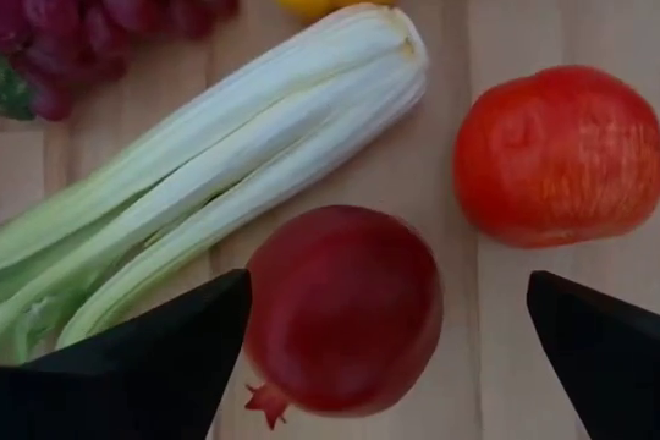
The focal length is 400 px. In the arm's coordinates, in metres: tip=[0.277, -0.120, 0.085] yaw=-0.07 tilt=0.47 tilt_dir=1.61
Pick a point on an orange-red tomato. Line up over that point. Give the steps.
Orange-red tomato: pixel (561, 153)
Where the gripper would land: (392, 282)
Error right in the image ≈ 0.055 m
Error up in the image ≈ 0.044 m
Image right, in the arm's axes = (cos(yaw), sin(yaw)) = (cos(-0.07), sin(-0.07)) = (0.998, -0.070)
Image up, in the arm's axes = (-sin(yaw), cos(yaw)) = (0.070, 0.998)
Move = error right × image right + error up × image up = 0.055 × (0.998, -0.070) + 0.044 × (0.070, 0.998) = (0.058, 0.040) m
Target = tip + move = (0.277, -0.120) + (0.058, 0.040) = (0.335, -0.080) m
Distance to move = √(0.058² + 0.040²) = 0.070 m
Already lined up (within 0.02 m)? 0.070 ≥ 0.02, so no
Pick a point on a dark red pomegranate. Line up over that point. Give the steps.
Dark red pomegranate: pixel (341, 306)
Where the gripper would land: (392, 282)
Error right in the image ≈ -0.020 m
Error up in the image ≈ -0.006 m
Image right, in the arm's axes = (cos(yaw), sin(yaw)) = (cos(-0.07), sin(-0.07)) = (0.998, -0.070)
Image up, in the arm's axes = (-sin(yaw), cos(yaw)) = (0.070, 0.998)
Move = error right × image right + error up × image up = -0.020 × (0.998, -0.070) + (-0.006) × (0.070, 0.998) = (-0.020, -0.005) m
Target = tip + move = (0.277, -0.120) + (-0.020, -0.005) = (0.257, -0.125) m
Distance to move = √((-0.020)² + (-0.005)²) = 0.021 m
Already lined up (within 0.02 m)? 0.021 ≥ 0.02, so no
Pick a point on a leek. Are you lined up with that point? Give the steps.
Leek: pixel (201, 171)
Where the gripper would land: (392, 282)
Error right in the image ≈ -0.083 m
Error up in the image ≈ 0.048 m
Image right, in the arm's axes = (cos(yaw), sin(yaw)) = (cos(-0.07), sin(-0.07)) = (0.998, -0.070)
Image up, in the arm's axes = (-sin(yaw), cos(yaw)) = (0.070, 0.998)
Move = error right × image right + error up × image up = -0.083 × (0.998, -0.070) + 0.048 × (0.070, 0.998) = (-0.079, 0.054) m
Target = tip + move = (0.277, -0.120) + (-0.079, 0.054) = (0.198, -0.066) m
Distance to move = √((-0.079)² + 0.054²) = 0.096 m
Lined up (within 0.02 m)? 0.096 ≥ 0.02, so no
